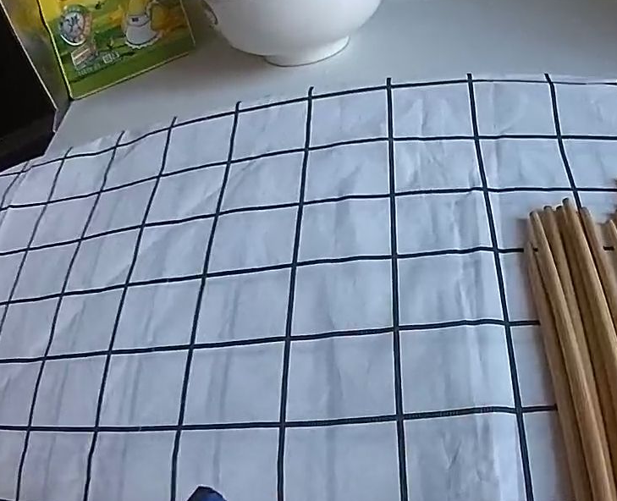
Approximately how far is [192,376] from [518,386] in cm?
13.8

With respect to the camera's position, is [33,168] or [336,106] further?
[33,168]

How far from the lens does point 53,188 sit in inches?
13.23

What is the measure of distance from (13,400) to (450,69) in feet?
1.09

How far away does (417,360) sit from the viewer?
0.20m

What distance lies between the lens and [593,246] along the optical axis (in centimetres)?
21.1

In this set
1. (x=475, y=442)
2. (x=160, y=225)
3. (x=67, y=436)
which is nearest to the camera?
(x=475, y=442)

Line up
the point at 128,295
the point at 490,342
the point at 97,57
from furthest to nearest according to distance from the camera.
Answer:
1. the point at 97,57
2. the point at 128,295
3. the point at 490,342

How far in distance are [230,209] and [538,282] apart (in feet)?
0.53

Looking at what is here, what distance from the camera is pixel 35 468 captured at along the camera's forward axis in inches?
8.33

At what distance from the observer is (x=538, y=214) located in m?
0.23

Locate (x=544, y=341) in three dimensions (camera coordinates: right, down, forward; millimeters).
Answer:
(94, 35, 190)

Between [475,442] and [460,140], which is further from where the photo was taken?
[460,140]

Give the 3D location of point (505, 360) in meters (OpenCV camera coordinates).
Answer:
(0.077, 0.043, 0.190)

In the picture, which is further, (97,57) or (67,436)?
(97,57)

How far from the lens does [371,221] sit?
0.25 metres

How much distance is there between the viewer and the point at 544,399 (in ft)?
0.58

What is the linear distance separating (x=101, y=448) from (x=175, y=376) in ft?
0.16

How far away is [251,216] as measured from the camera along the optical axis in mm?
271

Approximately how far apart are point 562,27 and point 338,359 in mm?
325

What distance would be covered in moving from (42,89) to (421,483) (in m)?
0.42

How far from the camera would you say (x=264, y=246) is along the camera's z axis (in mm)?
256

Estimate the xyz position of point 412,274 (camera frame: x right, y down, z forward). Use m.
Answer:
(0.046, 0.011, 0.226)
